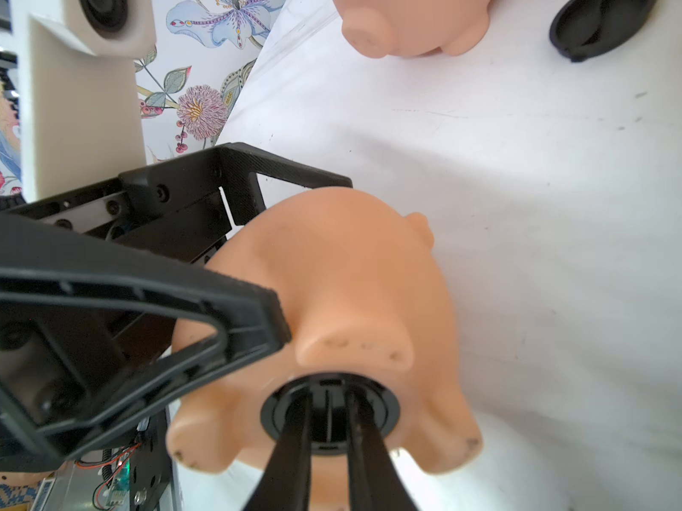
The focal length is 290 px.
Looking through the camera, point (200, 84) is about 498 millimetres away.
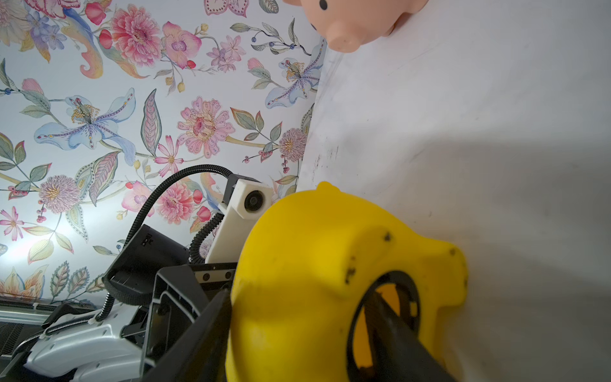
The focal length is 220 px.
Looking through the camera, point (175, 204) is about 618 millimetres away.
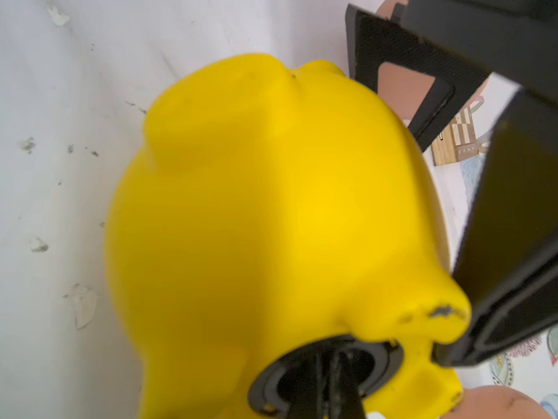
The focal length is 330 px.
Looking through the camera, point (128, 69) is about 139 millimetres away.
